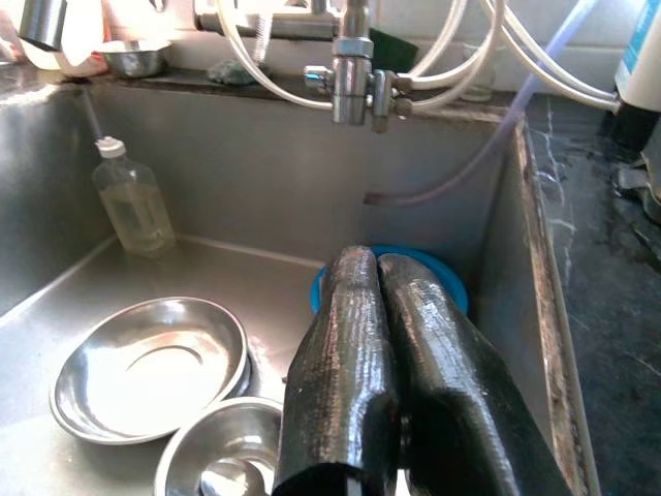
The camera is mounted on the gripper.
How far does the surface at (622, 416) lie from the point of view of this shot? A rough figure will do. Use a full sentence.
=> The surface at (622, 416) appears at a camera distance of 13 cm.
What is the depth value of the surface at (232, 479)? A rough figure will do. Use a full sentence.
=> The estimated depth of the surface at (232, 479) from the camera is 32 cm.
is the surface at (159, 468) more distant from the lens than the surface at (627, 322)
=> Yes.
How far does the camera sit from the surface at (573, 45)? A rough figure will do. Use a full sentence.
=> From the viewpoint of this photo, the surface at (573, 45) is 36 cm away.
